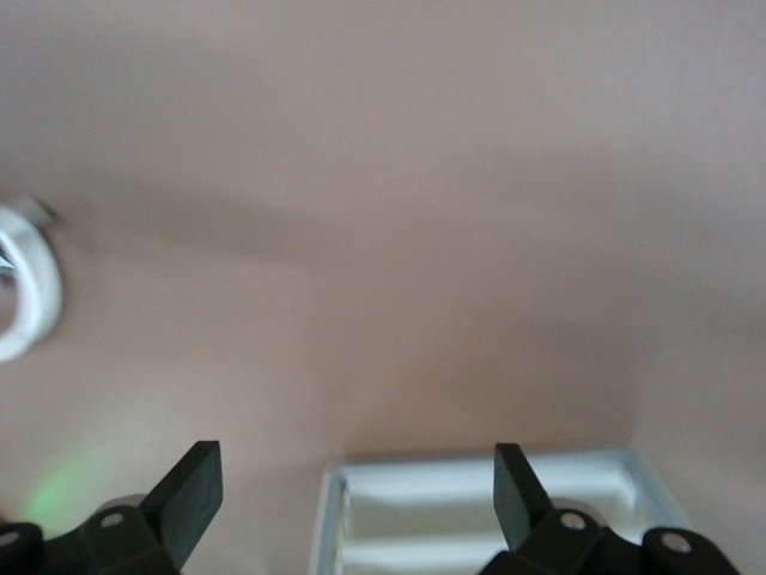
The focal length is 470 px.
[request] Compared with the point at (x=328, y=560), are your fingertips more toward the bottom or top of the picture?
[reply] top
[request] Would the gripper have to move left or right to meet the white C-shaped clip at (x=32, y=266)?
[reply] left
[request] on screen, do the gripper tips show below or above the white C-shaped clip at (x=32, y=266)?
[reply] below
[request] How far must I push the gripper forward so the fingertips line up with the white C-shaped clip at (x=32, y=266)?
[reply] 7.2 inches
